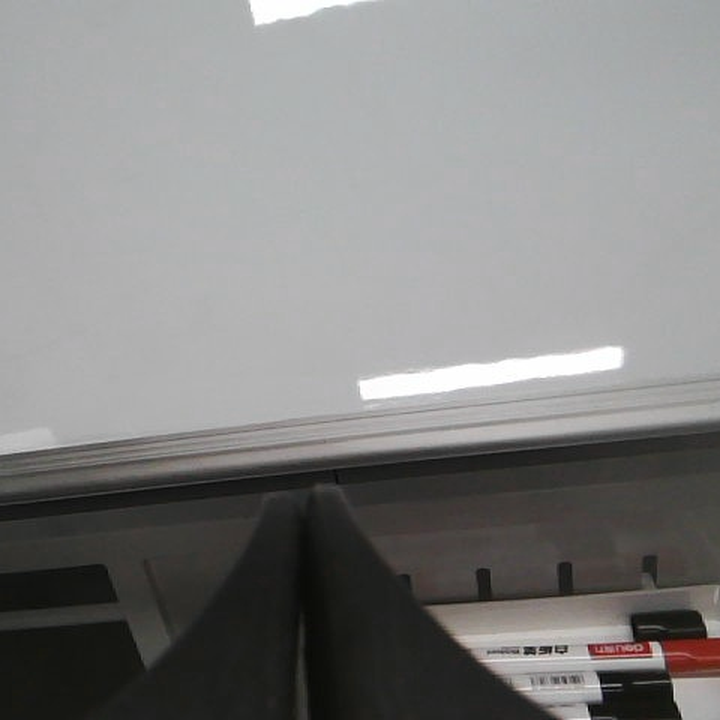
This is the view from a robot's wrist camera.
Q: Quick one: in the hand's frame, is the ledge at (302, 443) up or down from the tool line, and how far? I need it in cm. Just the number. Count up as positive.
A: -7.0
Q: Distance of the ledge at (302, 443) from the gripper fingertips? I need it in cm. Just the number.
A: 17.8
